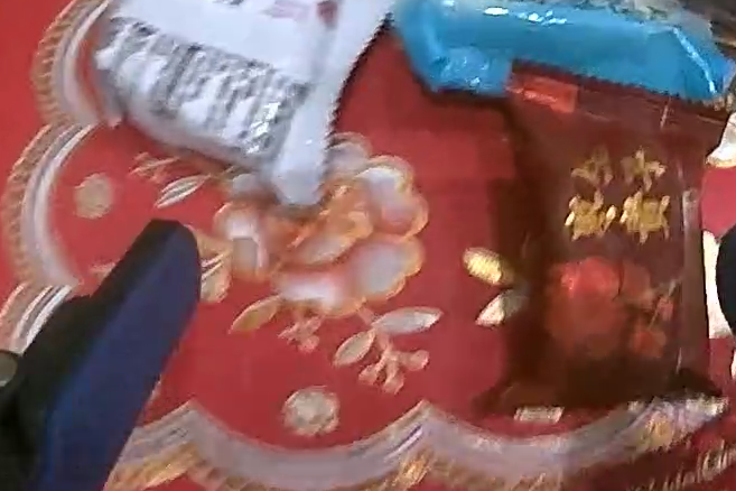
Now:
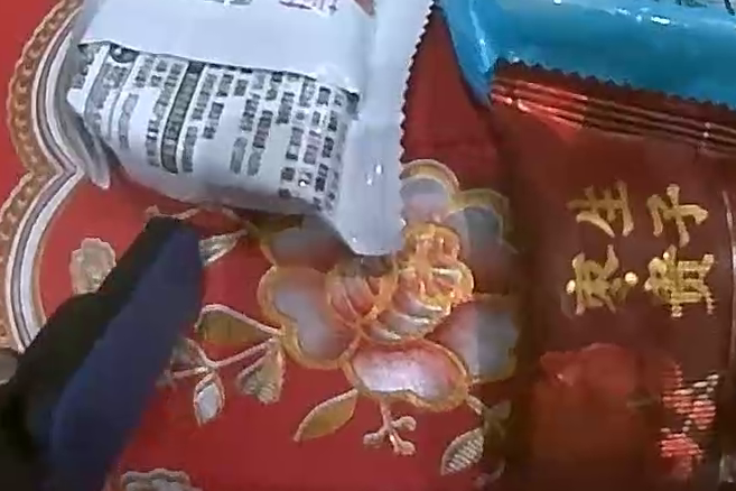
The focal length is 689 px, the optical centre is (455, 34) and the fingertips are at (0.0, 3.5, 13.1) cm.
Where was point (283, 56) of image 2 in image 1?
[258, 50]
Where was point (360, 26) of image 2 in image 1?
[320, 35]
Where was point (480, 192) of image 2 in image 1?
[389, 159]
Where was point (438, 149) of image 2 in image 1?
[363, 127]
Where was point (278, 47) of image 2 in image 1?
[256, 43]
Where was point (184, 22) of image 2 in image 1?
[191, 14]
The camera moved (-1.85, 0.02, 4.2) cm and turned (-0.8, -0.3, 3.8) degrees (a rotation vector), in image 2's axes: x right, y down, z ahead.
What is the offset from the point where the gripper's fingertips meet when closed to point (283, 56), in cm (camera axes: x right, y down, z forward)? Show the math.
Same point in image 1: (258, 50)
Lens distortion: too large to triangulate
Depth by eye ~ 11.5 cm
Right of the camera = (x - centre x) * depth / focal length = (283 - 455) * 11.5 / 689 = -2.9 cm
Down from the camera = (y - centre y) * depth / focal length = (56 - 34) * 11.5 / 689 = 0.4 cm
Offset = (right, down, depth) - fingertips = (-2.9, 0.4, 11.5) - (0.0, 3.5, 13.1) = (-2.9, -3.1, -1.6) cm
Would the fingertips close on that exact spot? no
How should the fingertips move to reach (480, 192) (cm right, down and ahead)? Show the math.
Same point in image 1: (389, 159)
Lens distortion: small
With the camera's turn undone = (389, 159) rotated by (0.8, 0.3, -3.8) degrees = (401, 153)
Shift in x = 401 - 480 = -79 px
Pixels from centre = 401 - 455 = -54 px
Depth = (focal length * move right - pixels from centre * move ahead) / shift = (689 * (-1.85) - (-54) * 4.2) / (-79) = (-1274.65 - (-226.8)) / (-79) = -1047.85 / (-79) = 13.3 cm
Right of the camera = (x - centre x) * depth / focal length = (480 - 455) * 13.3 / 689 = 0.5 cm
Down from the camera = (y - centre y) * depth / focal length = (192 - 34) * 13.3 / 689 = 3.0 cm
Offset = (right, down, depth) - fingertips = (0.5, 3.0, 13.3) - (0.0, 3.5, 13.1) = (0.5, -0.5, 0.2) cm
Would the fingertips close on that exact spot? yes
